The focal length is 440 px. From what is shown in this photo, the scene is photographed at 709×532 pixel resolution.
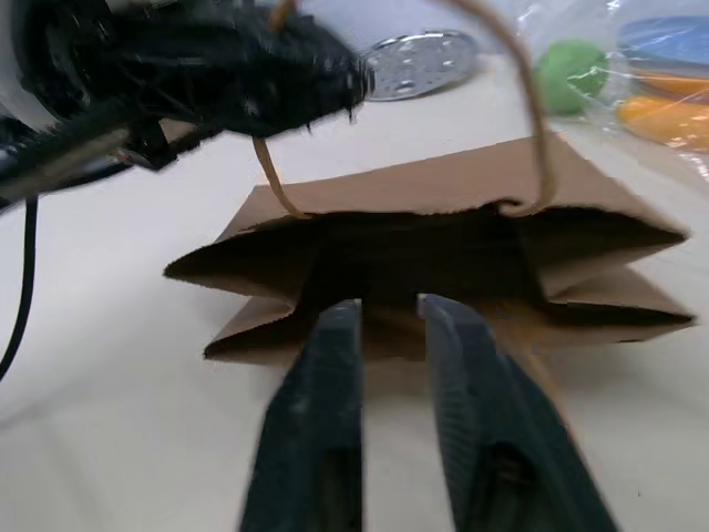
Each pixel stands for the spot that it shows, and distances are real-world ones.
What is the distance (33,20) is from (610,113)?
44.1 cm

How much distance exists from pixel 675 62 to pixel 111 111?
17.93 inches

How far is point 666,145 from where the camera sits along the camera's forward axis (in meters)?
0.36

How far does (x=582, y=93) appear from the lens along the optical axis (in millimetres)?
419

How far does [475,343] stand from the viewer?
73 mm

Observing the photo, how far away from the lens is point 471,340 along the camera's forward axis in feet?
0.24

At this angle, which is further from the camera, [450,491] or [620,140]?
[620,140]

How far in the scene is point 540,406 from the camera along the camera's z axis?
64 mm

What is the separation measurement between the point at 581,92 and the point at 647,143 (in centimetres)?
8.6

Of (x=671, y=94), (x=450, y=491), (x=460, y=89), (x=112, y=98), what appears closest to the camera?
(x=450, y=491)

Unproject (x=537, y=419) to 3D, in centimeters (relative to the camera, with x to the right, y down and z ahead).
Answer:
(2.7, 2.2, 6.2)

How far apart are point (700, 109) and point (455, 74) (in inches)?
11.11

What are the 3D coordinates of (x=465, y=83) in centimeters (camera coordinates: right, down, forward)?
(14.5, -22.6, 54.0)

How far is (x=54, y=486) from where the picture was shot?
0.21m

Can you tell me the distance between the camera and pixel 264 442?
0.197 ft

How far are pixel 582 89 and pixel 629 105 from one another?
0.159 ft

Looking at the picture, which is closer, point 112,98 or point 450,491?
point 450,491

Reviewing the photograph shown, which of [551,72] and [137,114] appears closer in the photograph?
[137,114]

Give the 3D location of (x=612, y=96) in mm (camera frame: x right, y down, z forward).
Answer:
(245, -157, 403)

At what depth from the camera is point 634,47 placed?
16.28 inches

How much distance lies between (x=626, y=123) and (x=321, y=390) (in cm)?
43.7

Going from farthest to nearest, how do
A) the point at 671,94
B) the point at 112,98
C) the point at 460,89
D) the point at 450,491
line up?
the point at 460,89 → the point at 671,94 → the point at 112,98 → the point at 450,491

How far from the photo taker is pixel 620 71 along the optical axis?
1.324 ft
